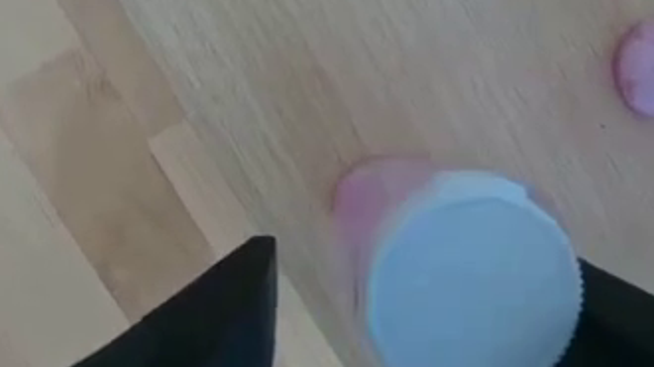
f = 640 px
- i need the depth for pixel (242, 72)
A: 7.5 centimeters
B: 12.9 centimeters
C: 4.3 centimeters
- B: 12.9 centimeters
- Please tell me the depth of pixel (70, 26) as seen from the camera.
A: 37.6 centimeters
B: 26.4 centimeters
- B: 26.4 centimeters
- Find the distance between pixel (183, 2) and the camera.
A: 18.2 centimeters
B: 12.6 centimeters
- B: 12.6 centimeters
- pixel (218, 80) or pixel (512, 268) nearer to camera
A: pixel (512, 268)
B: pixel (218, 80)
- A: pixel (512, 268)
